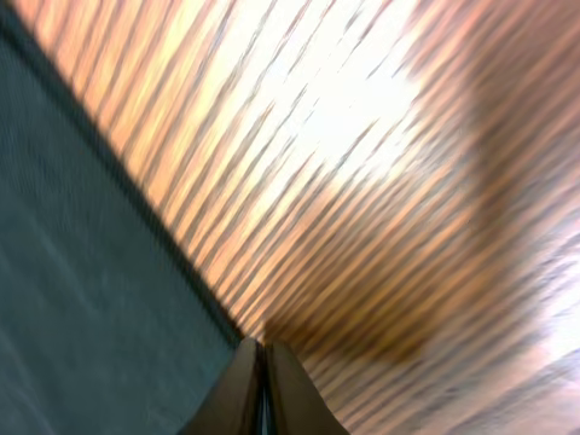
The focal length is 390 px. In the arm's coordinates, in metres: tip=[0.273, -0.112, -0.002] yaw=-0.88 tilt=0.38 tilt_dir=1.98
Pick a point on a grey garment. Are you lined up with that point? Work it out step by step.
Grey garment: pixel (52, 336)
Spot straight below the gripper: (273, 339)
Error right in the image ≈ -0.085 m
Error up in the image ≈ -0.023 m
Image right, in the arm's axes = (cos(yaw), sin(yaw)) = (cos(-0.88), sin(-0.88)) = (0.637, -0.771)
Image up, in the arm's axes = (-sin(yaw), cos(yaw)) = (0.771, 0.637)
Move = error right × image right + error up × image up = -0.085 × (0.637, -0.771) + (-0.023) × (0.771, 0.637) = (-0.072, 0.051) m
New position = tip + move = (0.273, -0.112) + (-0.072, 0.051) = (0.201, -0.061) m
Distance to move = √((-0.072)² + 0.051²) = 0.088 m
Lined up (within 0.02 m)? 0.088 ≥ 0.02, so no
